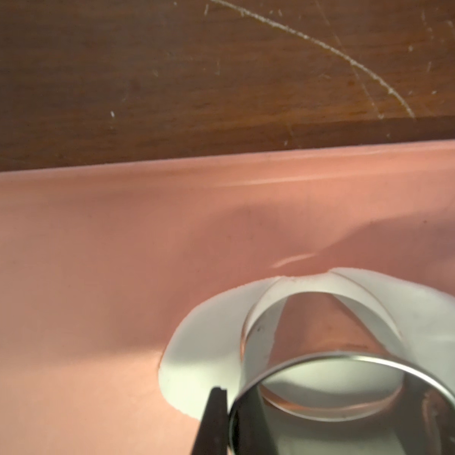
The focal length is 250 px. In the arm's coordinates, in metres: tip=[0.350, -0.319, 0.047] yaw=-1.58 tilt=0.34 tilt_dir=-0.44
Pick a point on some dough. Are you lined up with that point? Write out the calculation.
Dough: pixel (201, 346)
Spot straight below the gripper: (212, 353)
Error right in the image ≈ -0.005 m
Error up in the image ≈ 0.003 m
Image right, in the arm's axes = (cos(yaw), sin(yaw)) = (cos(-1.58), sin(-1.58)) = (-0.009, -1.000)
Image up, in the arm's axes = (-sin(yaw), cos(yaw)) = (1.000, -0.009)
Move = error right × image right + error up × image up = -0.005 × (-0.009, -1.000) + 0.003 × (1.000, -0.009) = (0.003, 0.005) m
New position = tip + move = (0.350, -0.319) + (0.003, 0.005) = (0.353, -0.314) m
Distance to move = √(0.003² + 0.005²) = 0.006 m
Lined up (within 0.02 m)? 0.006 < 0.02, so yes
